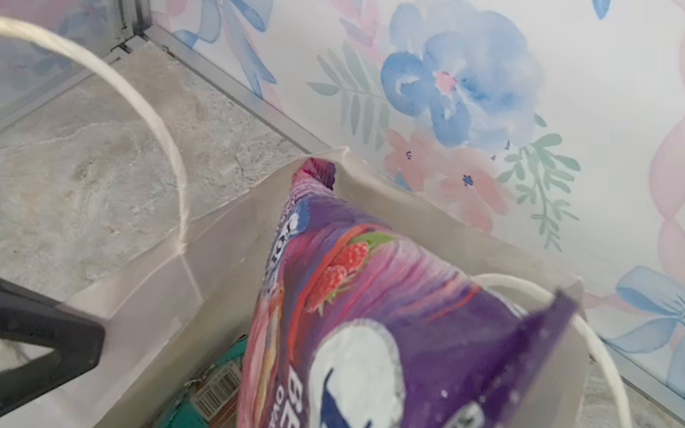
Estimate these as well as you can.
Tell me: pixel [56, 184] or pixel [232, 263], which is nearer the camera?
pixel [232, 263]

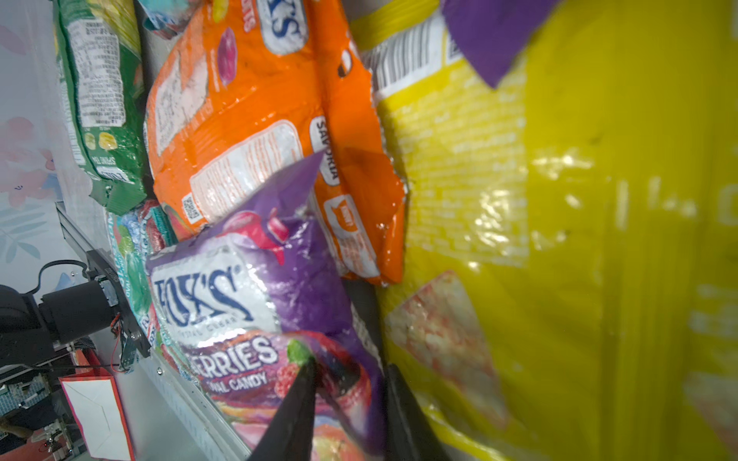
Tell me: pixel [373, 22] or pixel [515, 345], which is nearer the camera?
pixel [515, 345]

